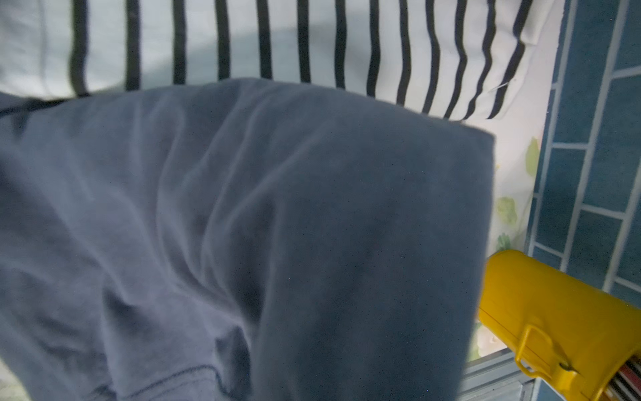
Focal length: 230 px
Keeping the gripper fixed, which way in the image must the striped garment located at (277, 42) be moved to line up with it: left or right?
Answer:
right
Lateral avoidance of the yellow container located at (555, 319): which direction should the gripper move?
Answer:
left
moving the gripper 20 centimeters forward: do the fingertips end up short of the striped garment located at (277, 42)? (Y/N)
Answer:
N
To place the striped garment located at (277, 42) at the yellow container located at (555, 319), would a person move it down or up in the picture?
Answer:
down
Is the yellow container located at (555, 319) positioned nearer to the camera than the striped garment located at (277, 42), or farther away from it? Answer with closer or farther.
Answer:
farther
